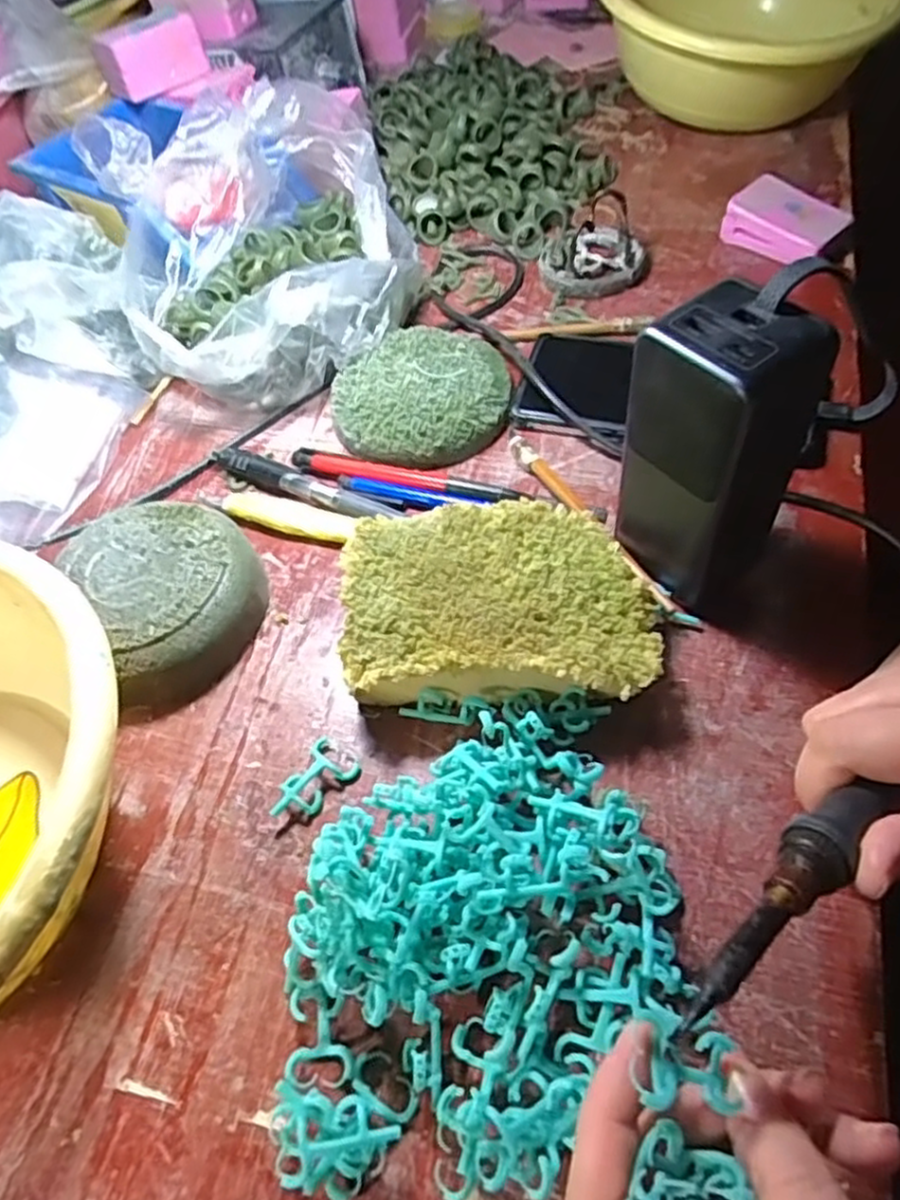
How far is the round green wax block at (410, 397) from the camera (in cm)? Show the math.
Edges: (330, 394), (513, 394)
Actual span: about 10.8 cm
Span in the image = 513 - 330 = 183 px
Focal length: about 740 px
Distance = focal length * actual span / span in the image = 740 * 10.8 / 183 = 43.7 cm
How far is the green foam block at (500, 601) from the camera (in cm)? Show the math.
Edges: (341, 607), (657, 601)
Actual span: about 14.3 cm
Span in the image = sqrt((657 - 341)^2 + (607 - 601)^2) = 316 px
Distance = focal length * actual span / span in the image = 740 * 14.3 / 316 = 33.5 cm
